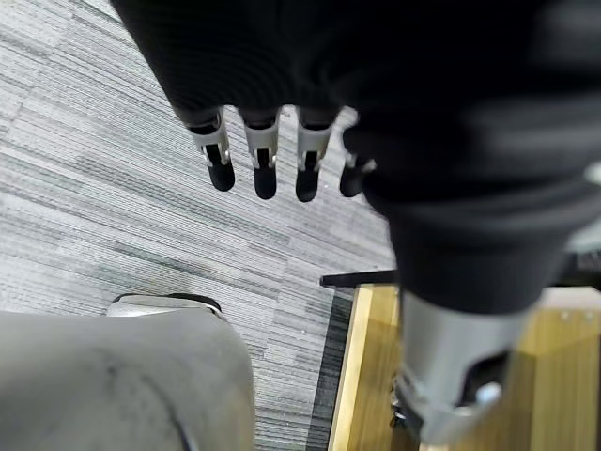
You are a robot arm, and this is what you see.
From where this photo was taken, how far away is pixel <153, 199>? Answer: 54.0 centimeters.
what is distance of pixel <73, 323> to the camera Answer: 12.3 centimeters.
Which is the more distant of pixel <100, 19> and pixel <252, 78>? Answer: Pixel <100, 19>.
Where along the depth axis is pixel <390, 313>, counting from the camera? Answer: 58.9 centimeters.
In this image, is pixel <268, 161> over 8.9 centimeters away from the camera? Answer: Yes.
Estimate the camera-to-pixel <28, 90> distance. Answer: 47.7 centimeters.
